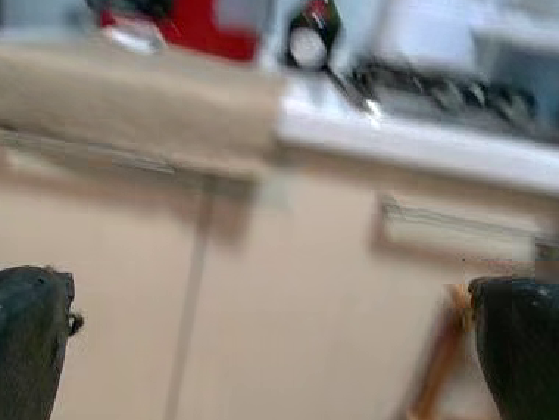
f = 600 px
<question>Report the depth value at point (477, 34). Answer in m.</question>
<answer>0.890 metres</answer>
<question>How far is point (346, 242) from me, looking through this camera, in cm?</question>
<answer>67.0 centimetres</answer>
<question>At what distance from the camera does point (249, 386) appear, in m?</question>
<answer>0.738 metres</answer>
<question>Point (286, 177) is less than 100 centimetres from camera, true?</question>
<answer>Yes</answer>
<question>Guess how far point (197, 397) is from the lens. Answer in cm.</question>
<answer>74.5 centimetres</answer>
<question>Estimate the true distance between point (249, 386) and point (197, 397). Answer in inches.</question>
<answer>2.7 inches</answer>
